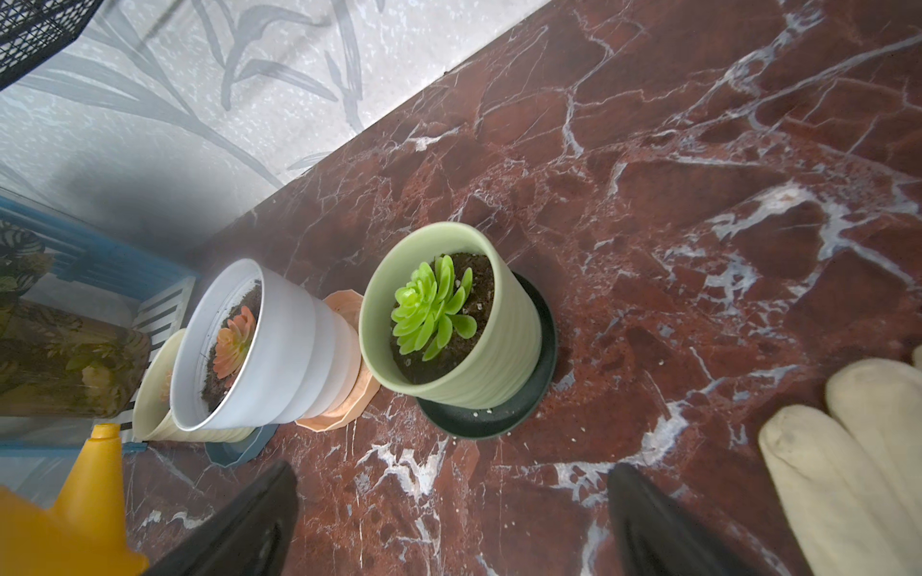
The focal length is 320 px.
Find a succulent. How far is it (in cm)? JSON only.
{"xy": [427, 315], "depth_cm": 20.3}
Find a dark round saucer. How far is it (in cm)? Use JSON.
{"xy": [494, 421], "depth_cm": 24.3}
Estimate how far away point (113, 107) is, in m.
0.483
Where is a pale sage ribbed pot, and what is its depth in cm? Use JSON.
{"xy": [491, 375], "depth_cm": 18.6}
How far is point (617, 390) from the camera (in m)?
0.212
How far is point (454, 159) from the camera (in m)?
0.373
